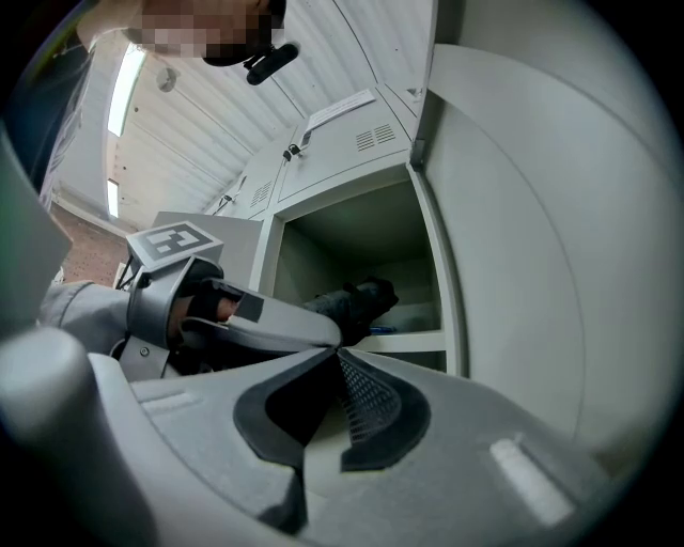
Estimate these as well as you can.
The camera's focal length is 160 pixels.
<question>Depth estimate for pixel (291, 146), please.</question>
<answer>29.8 cm</answer>
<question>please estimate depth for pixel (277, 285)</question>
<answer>29.6 cm</answer>
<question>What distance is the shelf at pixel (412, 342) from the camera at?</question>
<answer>16.3 cm</answer>
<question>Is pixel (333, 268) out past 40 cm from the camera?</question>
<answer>yes</answer>
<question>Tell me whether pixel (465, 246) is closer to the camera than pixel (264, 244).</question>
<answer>yes</answer>
